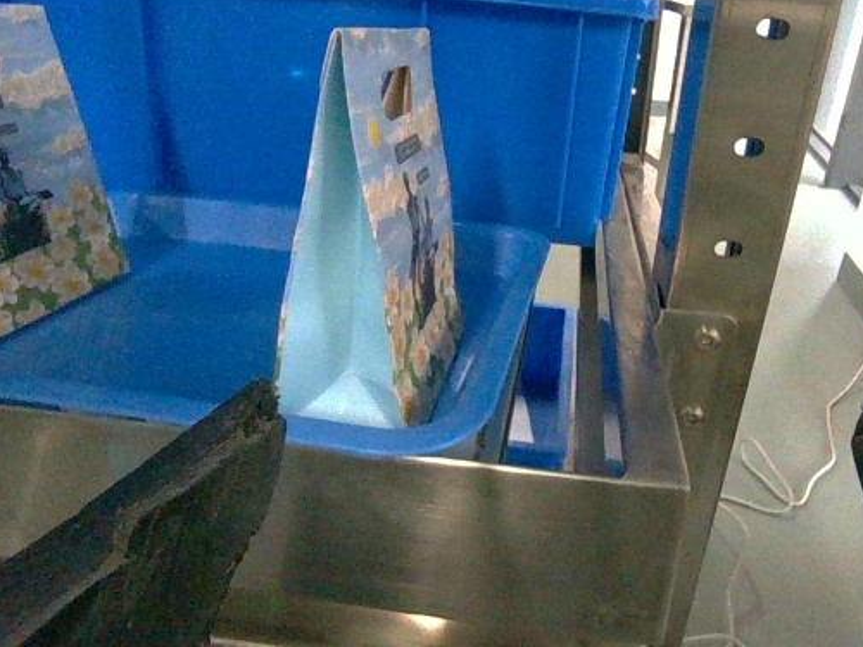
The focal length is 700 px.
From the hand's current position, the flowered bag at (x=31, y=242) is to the left.
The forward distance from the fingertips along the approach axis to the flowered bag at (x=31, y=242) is 8.6 inches.
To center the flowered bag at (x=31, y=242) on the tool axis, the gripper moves 9.8 inches to the left and 3.9 inches down.
